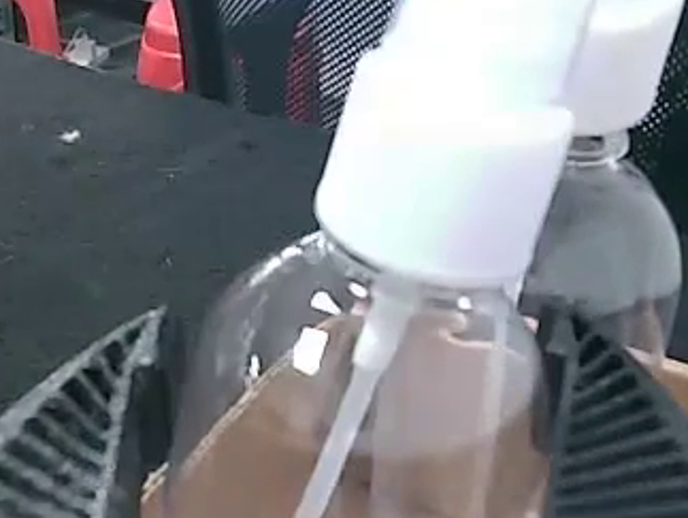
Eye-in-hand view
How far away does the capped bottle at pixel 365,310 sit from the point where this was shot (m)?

0.11 metres.

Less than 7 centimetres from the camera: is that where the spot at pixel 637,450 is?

No.

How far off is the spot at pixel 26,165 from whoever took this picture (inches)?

13 inches.

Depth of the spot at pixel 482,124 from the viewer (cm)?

10 centimetres.

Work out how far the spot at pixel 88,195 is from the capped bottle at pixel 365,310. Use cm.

22 centimetres.

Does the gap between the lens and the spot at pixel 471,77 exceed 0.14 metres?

No.

